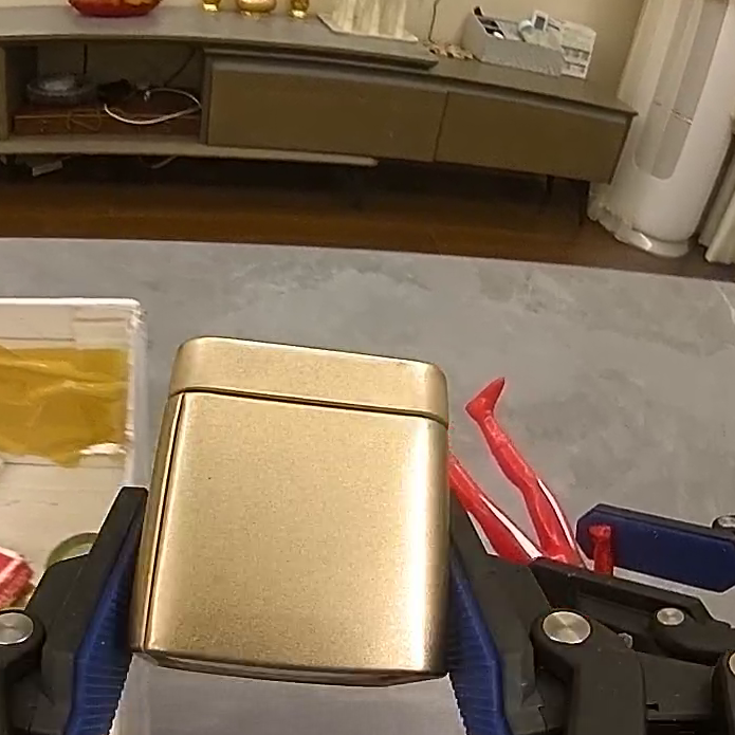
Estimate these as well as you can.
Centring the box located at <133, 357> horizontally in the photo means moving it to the right.
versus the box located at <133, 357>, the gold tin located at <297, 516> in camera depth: closer
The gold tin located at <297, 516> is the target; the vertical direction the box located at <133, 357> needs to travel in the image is down.
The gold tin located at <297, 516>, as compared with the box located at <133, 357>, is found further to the right in the image.
